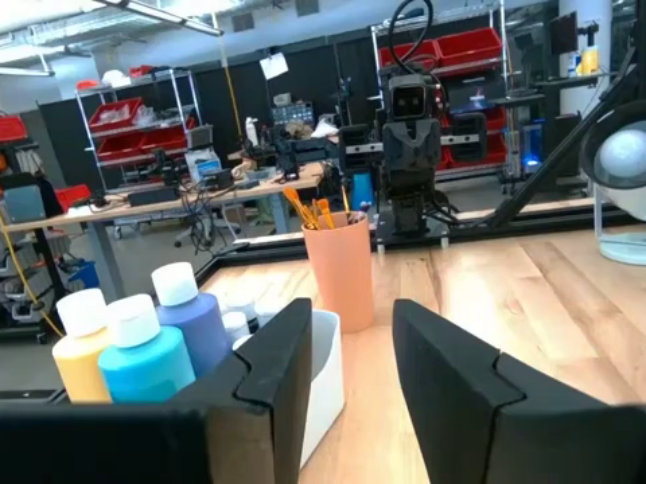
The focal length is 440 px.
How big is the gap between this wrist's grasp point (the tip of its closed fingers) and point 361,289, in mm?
398

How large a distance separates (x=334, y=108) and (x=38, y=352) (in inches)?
144.77

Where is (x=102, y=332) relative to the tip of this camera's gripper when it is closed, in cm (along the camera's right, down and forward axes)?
(-14.6, 3.7, 16.0)

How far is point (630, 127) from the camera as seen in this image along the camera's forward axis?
54.1 centimetres

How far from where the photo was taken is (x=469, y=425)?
6.6cm

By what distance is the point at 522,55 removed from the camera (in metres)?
4.286

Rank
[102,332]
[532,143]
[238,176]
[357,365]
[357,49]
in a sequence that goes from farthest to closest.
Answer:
[357,49]
[532,143]
[238,176]
[357,365]
[102,332]

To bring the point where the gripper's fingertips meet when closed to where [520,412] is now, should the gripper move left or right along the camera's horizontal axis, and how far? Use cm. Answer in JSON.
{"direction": "right", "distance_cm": 1.7}

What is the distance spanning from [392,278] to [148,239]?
4.659 meters

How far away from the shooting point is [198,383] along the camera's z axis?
65 mm

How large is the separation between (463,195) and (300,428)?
15.416 ft

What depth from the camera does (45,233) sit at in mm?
2789

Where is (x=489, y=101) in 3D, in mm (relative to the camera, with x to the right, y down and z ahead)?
(1595, -1350, 4211)

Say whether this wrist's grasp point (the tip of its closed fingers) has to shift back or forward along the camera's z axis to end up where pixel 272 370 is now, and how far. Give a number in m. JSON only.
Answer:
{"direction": "back", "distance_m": 0.040}

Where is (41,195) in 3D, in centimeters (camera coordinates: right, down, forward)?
(-159.4, -26.2, 241.5)

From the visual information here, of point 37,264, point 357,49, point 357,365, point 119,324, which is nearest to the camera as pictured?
point 119,324

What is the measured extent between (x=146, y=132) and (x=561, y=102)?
4438 mm

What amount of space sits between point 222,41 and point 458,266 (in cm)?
505.1

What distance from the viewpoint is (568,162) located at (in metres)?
0.688

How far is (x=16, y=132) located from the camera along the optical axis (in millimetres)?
2662

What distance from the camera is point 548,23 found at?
397.2 centimetres

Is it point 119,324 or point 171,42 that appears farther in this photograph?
point 171,42

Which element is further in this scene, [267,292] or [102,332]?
[267,292]

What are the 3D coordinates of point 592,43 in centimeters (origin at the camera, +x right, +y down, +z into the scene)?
(224.4, -165.1, 364.8)

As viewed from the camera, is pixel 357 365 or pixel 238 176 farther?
pixel 238 176

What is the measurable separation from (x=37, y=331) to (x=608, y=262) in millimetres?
3159

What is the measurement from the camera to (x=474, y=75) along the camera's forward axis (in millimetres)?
4507
